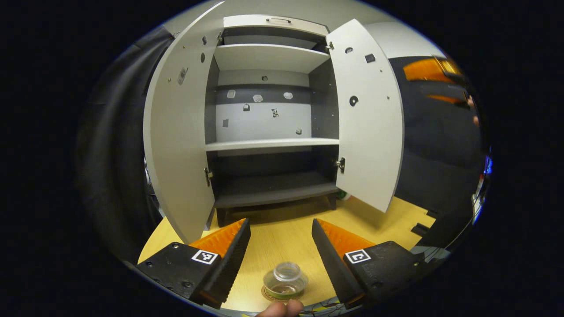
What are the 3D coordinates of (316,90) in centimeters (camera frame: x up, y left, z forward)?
(38.9, -17.3, 60.2)

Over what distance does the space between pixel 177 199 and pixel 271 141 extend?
0.310 m

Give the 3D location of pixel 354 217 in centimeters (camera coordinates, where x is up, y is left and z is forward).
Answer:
(-25.6, -28.7, 45.9)

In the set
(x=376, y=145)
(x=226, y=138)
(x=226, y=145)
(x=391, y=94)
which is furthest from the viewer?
(x=226, y=138)

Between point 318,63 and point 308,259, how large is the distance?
87.8 cm

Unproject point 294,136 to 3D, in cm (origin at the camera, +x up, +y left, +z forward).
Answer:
(13.8, -6.7, 70.8)

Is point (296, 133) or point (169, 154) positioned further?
point (296, 133)

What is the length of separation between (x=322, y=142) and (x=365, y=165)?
0.166 metres

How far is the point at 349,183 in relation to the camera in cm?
42.7

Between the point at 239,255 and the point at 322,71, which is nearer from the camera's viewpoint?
the point at 239,255

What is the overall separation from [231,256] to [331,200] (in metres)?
0.535

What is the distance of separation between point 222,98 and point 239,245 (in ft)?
2.237

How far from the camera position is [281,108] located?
2.157ft

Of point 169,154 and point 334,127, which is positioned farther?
point 334,127

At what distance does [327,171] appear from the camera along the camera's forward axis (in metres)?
0.570

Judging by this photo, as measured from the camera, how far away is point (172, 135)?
7.15 inches

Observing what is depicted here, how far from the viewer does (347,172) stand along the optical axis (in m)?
0.437

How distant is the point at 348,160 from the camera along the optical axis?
0.434m

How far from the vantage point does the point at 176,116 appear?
0.187m

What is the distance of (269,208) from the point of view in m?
0.571

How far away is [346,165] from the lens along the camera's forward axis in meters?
0.443

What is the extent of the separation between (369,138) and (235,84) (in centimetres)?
63.5

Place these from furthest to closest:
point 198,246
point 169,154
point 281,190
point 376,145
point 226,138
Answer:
1. point 226,138
2. point 281,190
3. point 376,145
4. point 169,154
5. point 198,246
